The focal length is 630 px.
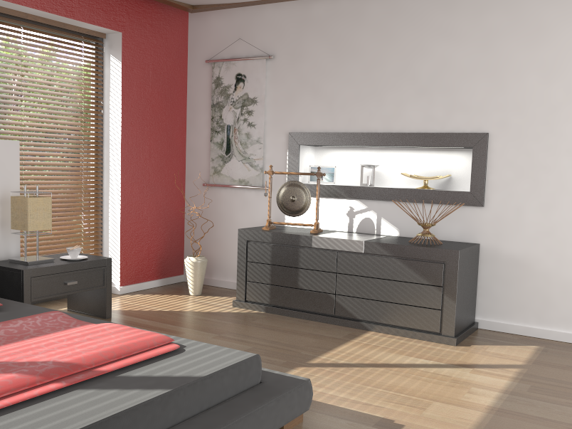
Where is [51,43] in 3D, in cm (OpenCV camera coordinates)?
(-173, -126, 469)

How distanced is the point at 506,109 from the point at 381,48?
1.05 meters

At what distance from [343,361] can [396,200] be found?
1.56 meters

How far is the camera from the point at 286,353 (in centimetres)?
369

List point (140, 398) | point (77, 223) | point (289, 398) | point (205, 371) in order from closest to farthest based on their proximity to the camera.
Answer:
point (140, 398) → point (205, 371) → point (289, 398) → point (77, 223)

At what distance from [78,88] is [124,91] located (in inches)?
14.2

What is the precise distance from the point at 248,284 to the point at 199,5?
234 cm

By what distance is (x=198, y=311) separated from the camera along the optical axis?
4670 mm

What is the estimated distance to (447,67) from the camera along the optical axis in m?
4.50

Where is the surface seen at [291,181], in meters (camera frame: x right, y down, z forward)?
(0.04, -0.25, 4.81)

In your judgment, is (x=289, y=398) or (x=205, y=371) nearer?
(x=205, y=371)

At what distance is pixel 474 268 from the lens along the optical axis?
428 cm

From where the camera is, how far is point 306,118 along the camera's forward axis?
16.8ft

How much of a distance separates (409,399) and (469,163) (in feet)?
7.37

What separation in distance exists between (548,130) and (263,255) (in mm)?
2147

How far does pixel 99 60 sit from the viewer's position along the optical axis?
5.06 meters

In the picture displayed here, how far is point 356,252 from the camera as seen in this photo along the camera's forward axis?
4.33 metres

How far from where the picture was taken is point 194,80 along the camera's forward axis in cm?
568

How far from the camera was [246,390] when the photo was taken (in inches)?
100

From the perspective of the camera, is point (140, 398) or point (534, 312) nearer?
point (140, 398)

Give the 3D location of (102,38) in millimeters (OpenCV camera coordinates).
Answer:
(-1482, -1415, 5121)

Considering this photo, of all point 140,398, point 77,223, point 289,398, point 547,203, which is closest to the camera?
point 140,398

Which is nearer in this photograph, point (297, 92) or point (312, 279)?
point (312, 279)
